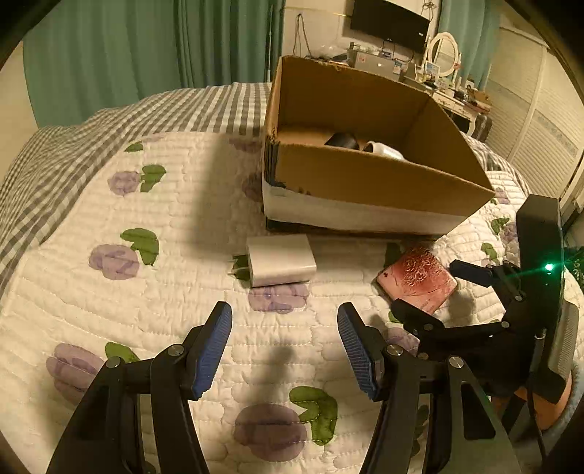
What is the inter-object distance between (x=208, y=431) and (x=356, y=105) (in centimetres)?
38.3

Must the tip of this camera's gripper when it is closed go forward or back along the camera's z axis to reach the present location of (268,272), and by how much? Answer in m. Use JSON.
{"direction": "forward", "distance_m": 0.042}

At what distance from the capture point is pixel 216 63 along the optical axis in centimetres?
145.1

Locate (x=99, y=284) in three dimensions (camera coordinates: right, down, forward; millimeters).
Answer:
(-150, 29, 136)

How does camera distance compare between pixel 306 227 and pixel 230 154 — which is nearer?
pixel 306 227

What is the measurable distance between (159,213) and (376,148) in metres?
0.245

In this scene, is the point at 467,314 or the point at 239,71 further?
the point at 239,71

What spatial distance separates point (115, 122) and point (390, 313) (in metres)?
0.519

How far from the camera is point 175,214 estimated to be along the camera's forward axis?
0.651 feet

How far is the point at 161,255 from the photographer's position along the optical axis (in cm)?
17.3

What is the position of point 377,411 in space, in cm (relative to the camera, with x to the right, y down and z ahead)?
(7.1, 12.2, 12.6)

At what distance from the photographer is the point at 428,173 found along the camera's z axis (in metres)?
0.134

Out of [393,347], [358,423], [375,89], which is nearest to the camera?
[393,347]

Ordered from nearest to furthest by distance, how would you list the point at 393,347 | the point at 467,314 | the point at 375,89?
the point at 393,347 → the point at 467,314 → the point at 375,89

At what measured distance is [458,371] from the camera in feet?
0.181

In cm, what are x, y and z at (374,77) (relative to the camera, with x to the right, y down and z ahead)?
(11.7, -22.4, 21.1)

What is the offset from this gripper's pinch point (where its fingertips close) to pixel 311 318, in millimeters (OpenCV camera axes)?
(22, 20, 42)

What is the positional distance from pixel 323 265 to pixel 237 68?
2144 millimetres

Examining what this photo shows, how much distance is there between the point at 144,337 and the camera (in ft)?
0.421

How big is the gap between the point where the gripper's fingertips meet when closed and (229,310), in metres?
0.032

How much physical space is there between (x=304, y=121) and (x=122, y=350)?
335mm

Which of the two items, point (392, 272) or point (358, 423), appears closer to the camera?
point (358, 423)

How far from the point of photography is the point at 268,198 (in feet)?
0.566

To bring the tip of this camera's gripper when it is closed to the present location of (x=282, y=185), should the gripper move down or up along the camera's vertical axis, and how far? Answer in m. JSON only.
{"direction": "up", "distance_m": 0.080}

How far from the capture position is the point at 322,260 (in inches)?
8.08

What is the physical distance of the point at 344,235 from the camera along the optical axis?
0.726 feet

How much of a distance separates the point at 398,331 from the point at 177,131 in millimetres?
356
